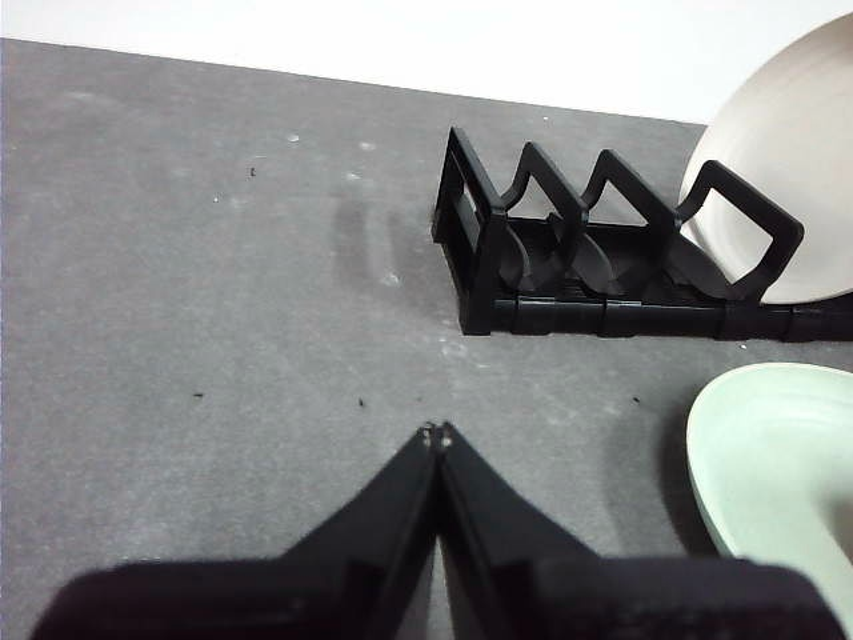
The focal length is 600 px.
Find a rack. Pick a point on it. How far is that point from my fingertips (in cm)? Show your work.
Where the fingertips would meet: at (436, 443), depth ≈ 13.3 cm
Rack: at (564, 272), depth ≈ 34.8 cm
Ahead = object depth − fingertip depth = 34.8 − 13.3 = 21.5 cm
Right of the fingertips ≈ 7.4 cm
Down from the fingertips ≈ -5.5 cm
Distance = √(ahead² + right² + down²) = √(21.5² + 7.4² + (-5.5)²) = 23.4 cm
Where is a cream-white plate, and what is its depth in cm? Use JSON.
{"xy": [768, 426], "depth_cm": 31.1}
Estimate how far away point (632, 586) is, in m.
0.054
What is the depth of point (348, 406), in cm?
28.5
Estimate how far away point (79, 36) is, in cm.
63.3
